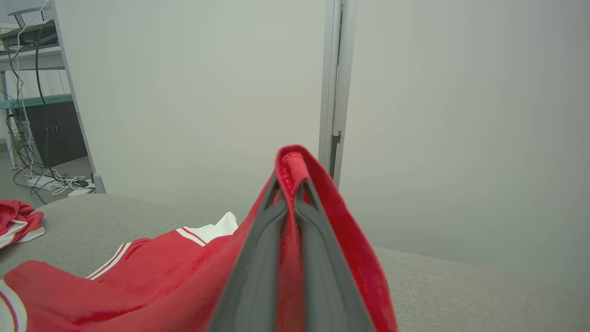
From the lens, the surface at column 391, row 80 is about 52.2 centimeters away.
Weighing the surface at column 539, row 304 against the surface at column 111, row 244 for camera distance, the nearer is the surface at column 539, row 304.
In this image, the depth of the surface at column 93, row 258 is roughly 32.9 centimeters.
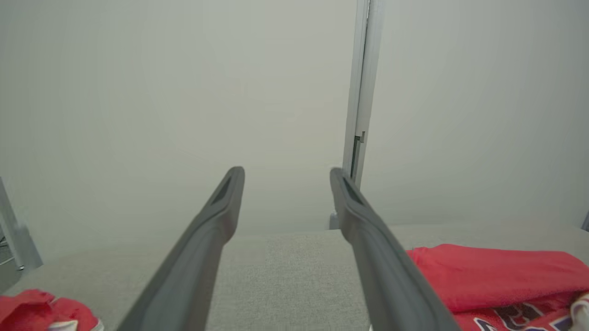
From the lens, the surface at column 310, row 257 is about 35.8 centimeters away.
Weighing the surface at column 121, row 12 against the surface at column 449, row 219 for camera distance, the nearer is the surface at column 121, row 12.
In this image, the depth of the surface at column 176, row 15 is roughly 51.4 centimeters.
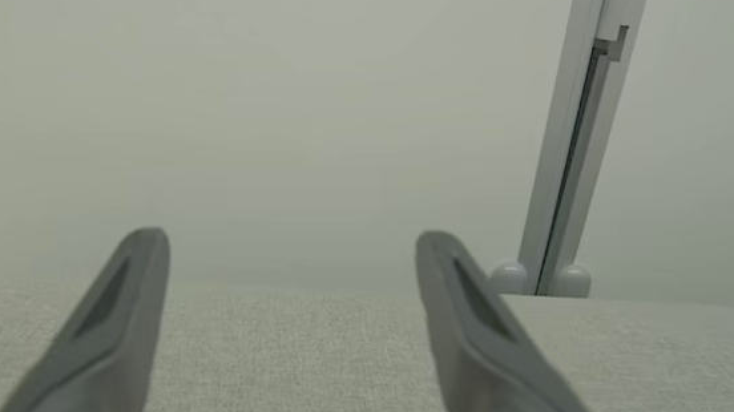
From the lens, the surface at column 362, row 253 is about 71.5 centimeters away.
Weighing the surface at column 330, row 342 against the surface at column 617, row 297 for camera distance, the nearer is the surface at column 330, row 342.
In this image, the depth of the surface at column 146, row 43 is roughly 60.8 centimeters.
